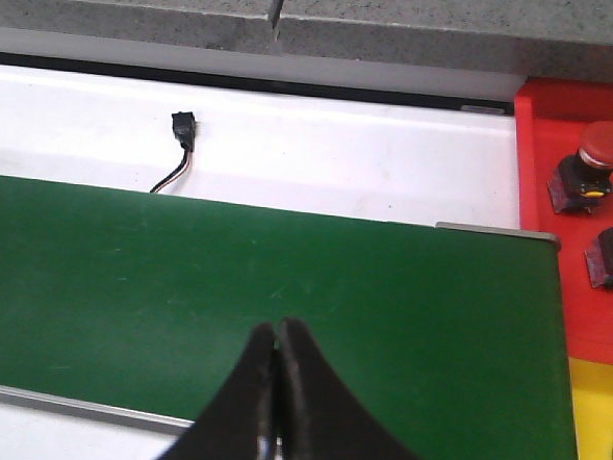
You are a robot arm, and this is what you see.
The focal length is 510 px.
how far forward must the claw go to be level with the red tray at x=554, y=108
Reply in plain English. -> Close to 366 mm.
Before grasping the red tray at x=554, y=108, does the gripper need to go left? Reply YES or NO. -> NO.
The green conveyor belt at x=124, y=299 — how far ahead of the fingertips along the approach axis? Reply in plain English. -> 195 mm ahead.
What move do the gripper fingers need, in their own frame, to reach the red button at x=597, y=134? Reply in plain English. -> Go 220 mm right, 1 mm up and 264 mm forward.
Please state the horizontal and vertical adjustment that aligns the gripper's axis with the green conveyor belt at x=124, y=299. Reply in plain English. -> To center the green conveyor belt at x=124, y=299 on the tool axis, the gripper moves 103 mm left and 92 mm down.
